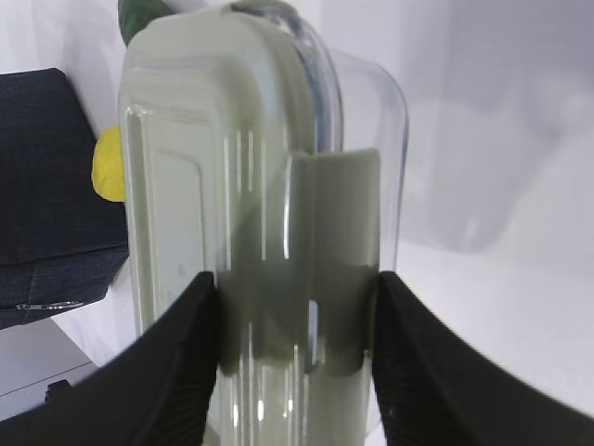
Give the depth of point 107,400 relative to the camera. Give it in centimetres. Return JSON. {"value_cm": 6.6}
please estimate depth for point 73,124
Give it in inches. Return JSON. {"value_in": 17.8}
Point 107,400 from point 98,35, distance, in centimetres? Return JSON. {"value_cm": 43.2}
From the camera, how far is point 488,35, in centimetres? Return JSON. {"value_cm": 16.8}
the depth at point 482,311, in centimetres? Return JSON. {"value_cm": 18.8}
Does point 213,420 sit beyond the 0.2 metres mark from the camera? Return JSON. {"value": false}
